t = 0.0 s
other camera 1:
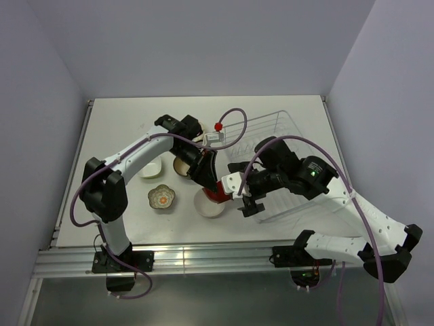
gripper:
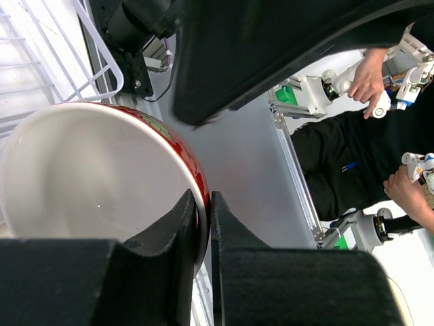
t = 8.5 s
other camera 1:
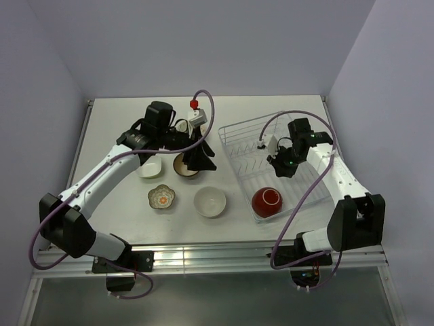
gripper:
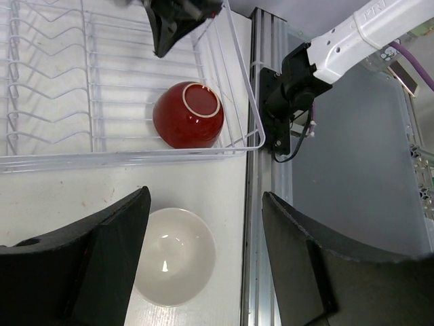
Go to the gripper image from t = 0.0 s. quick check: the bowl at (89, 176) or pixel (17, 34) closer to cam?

bowl at (89, 176)

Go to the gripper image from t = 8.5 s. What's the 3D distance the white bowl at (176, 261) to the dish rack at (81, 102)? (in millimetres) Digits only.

282

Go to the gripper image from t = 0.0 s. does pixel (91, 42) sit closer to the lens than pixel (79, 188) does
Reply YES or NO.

NO

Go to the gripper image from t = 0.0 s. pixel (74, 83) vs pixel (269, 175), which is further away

pixel (269, 175)

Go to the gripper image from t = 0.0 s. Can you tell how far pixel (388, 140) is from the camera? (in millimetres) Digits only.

934

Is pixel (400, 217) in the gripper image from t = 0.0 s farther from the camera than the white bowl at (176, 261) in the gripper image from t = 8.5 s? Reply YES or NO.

YES

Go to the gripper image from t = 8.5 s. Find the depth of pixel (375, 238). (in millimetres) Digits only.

568

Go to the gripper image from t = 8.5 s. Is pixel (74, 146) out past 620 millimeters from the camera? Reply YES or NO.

NO

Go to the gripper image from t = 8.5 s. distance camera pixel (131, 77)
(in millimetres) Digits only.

454

